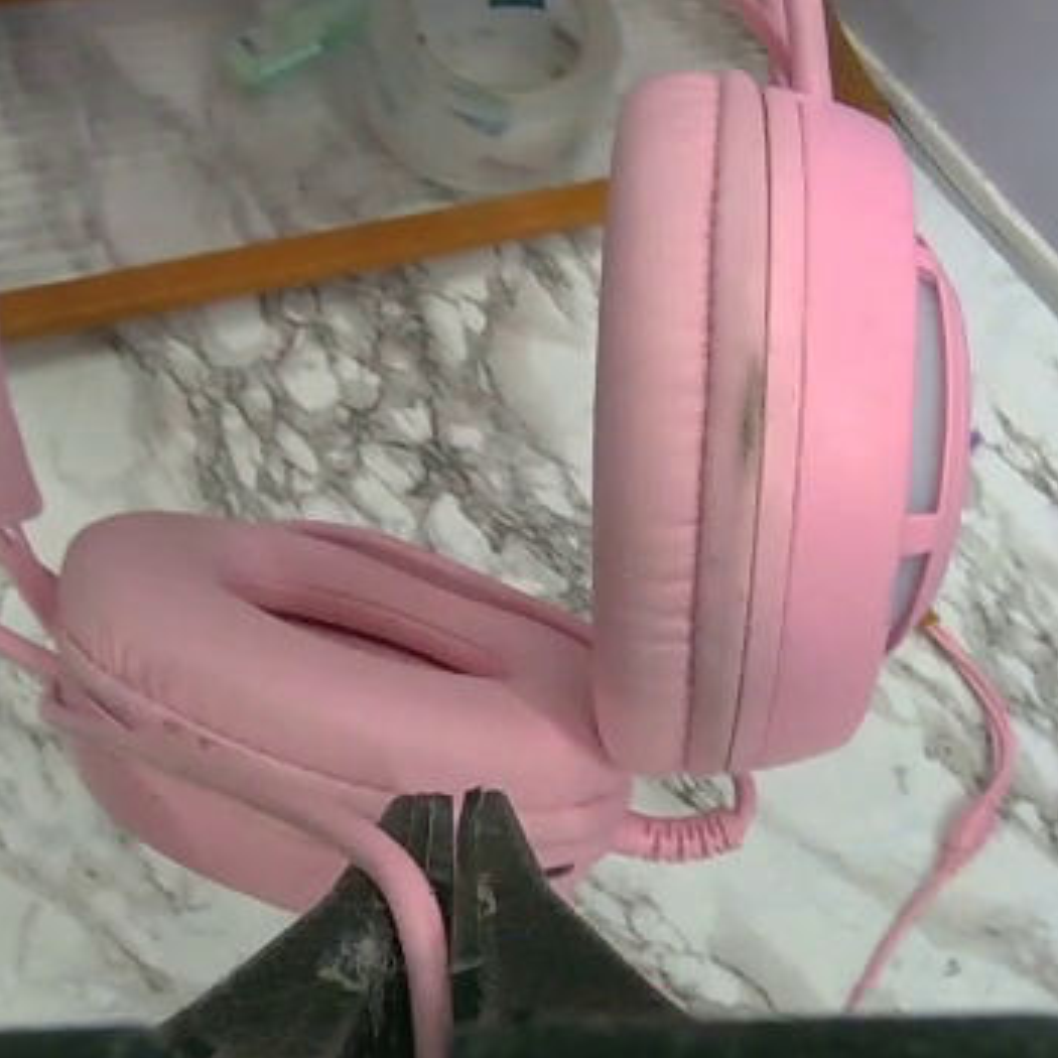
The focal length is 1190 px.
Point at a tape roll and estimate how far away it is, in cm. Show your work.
Position in the image: (491, 31)
Endpoints: (367, 60), (618, 60)
Span in pixels = 618 - 367 = 251 px
True span ≈ 10.9 cm
Distance from the camera = focal length × true span / span in pixels = 1190 × 10.9 / 251 = 51.7 cm
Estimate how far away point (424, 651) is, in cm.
23.6
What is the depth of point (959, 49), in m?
0.60
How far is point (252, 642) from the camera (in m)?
0.20
